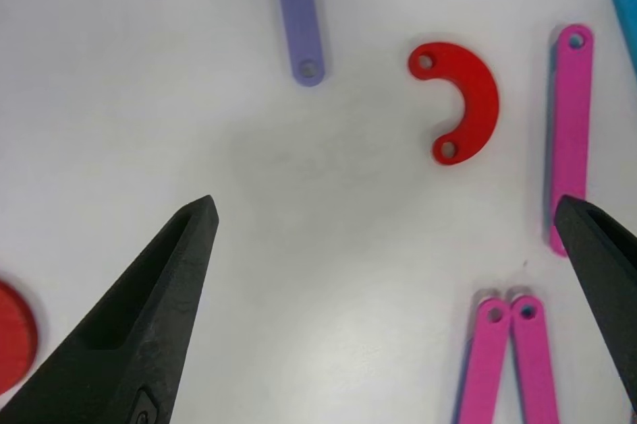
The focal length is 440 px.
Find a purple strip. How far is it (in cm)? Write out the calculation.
Pixel: (301, 36)
Endpoints: (286, 38), (319, 33)
Span in pixels = √((319 - 286)² + (38 - 33)²) = 33 px
Actual span ≈ 1.8 cm
Depth = focal length × actual span / span in pixels = 440 × 1.8 / 33 = 24.0 cm
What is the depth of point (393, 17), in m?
0.244
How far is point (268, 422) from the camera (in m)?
0.256
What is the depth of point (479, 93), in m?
0.245
